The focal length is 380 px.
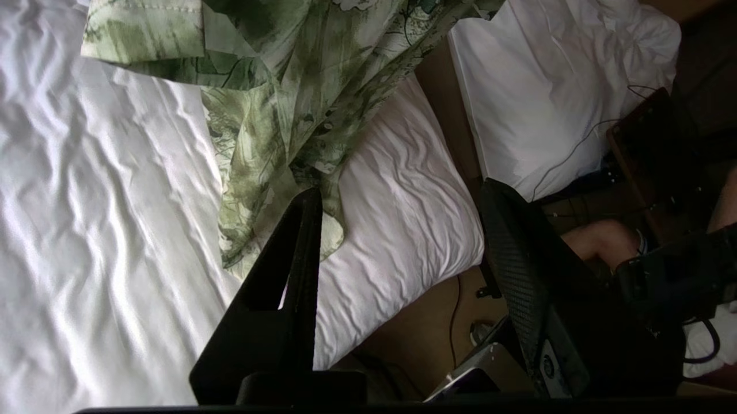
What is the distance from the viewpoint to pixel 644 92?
148.3 centimetres

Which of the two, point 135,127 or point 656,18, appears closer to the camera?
point 135,127

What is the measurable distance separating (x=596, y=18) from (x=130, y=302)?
1784 mm

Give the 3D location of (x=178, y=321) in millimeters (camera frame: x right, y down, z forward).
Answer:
(-268, 155, 520)

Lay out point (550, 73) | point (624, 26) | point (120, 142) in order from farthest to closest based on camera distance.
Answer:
point (624, 26) > point (550, 73) > point (120, 142)

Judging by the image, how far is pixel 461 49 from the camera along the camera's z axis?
135.4 centimetres

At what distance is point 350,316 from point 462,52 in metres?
1.11

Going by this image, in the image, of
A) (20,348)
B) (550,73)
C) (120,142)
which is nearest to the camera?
(20,348)

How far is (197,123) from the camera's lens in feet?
2.00

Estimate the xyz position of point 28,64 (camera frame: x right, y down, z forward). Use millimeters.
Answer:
(-469, -205, 506)

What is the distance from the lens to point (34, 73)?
0.51 meters

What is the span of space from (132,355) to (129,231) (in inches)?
6.60

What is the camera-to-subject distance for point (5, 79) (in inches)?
19.29

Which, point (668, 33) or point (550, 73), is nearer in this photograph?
point (550, 73)

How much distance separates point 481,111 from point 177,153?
113.6cm

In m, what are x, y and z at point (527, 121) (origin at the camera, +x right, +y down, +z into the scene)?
(0.569, -0.321, 1.302)

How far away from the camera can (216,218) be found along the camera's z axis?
584mm

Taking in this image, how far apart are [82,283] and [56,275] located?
29mm

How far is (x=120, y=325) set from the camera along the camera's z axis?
0.48 meters

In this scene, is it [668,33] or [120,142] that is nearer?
[120,142]

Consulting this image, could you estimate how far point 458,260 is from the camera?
2.804 feet

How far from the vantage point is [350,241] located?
0.69 metres

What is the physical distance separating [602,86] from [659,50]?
1.838ft
